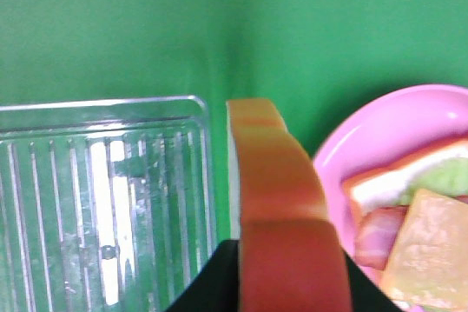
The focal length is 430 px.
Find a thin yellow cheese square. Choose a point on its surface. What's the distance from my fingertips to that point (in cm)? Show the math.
Where the fingertips would meet: at (275, 269), depth ~ 12.1 cm
Thin yellow cheese square: at (448, 238), depth ~ 30.9 cm
Forward = object depth - fingertip depth = 30.9 - 12.1 = 18.8 cm
Right of the fingertips ~ 12.3 cm
Down from the fingertips ~ 2.7 cm
Total distance = sqrt(forward**2 + right**2 + down**2) = sqrt(18.8**2 + 12.3**2 + 2.7**2) = 22.6 cm
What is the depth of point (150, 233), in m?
0.294
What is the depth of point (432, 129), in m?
0.329
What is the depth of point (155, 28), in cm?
28.0
